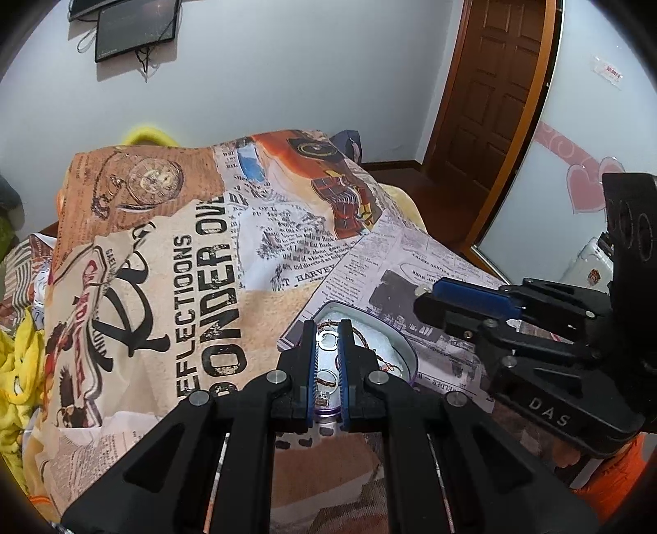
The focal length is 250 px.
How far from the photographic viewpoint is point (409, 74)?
1.383m

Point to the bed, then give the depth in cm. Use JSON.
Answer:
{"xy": [185, 267], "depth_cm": 24.8}

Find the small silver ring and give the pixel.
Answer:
(327, 338)

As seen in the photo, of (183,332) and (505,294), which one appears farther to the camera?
(183,332)

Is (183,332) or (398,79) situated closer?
(183,332)

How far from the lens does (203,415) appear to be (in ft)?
0.184

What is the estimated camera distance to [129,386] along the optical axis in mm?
139

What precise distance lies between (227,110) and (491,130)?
1706 millimetres

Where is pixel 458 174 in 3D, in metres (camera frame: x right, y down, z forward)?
(1.025, -0.715, 1.728)

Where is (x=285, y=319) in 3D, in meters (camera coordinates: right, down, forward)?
(-0.043, 0.053, 0.240)

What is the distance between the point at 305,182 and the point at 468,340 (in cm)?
48.1

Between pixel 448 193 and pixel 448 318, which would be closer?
pixel 448 318

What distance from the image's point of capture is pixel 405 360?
0.186 meters

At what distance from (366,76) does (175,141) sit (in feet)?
3.936

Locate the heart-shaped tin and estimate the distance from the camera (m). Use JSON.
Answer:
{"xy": [407, 354], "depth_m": 0.186}

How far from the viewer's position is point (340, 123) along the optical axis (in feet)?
4.799

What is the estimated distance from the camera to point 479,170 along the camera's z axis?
1549 mm

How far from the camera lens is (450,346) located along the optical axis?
220 mm

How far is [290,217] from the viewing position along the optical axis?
0.345 m

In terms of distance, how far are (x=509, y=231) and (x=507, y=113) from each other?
953mm
